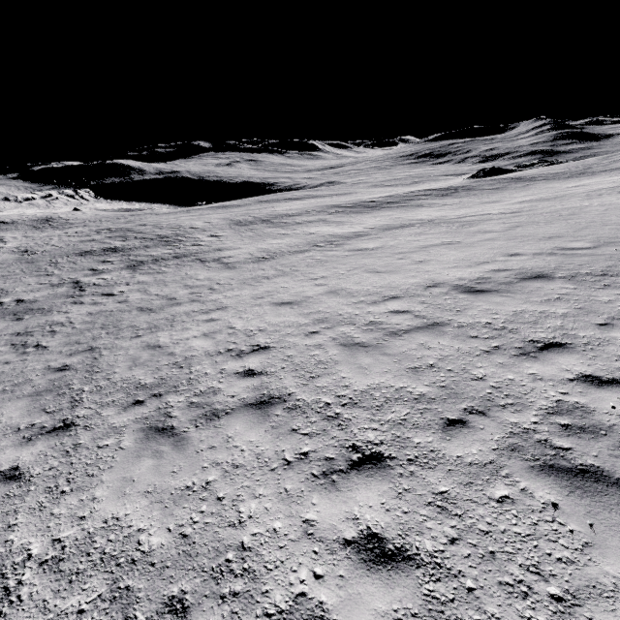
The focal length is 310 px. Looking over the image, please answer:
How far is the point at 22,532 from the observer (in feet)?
13.0

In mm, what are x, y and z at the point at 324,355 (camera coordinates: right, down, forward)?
(304, 976, 6719)

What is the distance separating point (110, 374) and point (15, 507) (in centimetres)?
363

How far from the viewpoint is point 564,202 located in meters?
20.2

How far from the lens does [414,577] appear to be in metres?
2.76

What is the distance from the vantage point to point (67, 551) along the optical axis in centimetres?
360

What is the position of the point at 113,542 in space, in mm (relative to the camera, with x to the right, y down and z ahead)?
(-2273, 2699, 3592)

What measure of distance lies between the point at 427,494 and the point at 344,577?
123 cm

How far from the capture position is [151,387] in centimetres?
679

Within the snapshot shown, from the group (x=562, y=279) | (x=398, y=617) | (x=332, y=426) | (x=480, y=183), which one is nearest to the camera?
(x=398, y=617)

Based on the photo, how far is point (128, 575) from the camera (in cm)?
322

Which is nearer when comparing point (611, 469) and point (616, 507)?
point (616, 507)

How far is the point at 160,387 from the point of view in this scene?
263 inches

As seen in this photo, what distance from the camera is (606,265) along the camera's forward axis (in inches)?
335

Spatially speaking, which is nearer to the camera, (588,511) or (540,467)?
(588,511)

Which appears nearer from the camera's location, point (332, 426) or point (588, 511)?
point (588, 511)

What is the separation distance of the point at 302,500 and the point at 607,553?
2.84 m

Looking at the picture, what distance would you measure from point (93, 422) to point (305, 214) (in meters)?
30.3

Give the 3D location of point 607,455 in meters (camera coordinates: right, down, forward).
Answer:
(3.36, 1.65, 3.50)

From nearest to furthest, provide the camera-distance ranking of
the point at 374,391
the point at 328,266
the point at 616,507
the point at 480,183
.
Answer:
the point at 616,507 < the point at 374,391 < the point at 328,266 < the point at 480,183

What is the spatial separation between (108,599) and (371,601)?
2.58m

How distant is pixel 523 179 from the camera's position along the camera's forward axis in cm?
3859

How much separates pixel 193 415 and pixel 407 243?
45.3ft
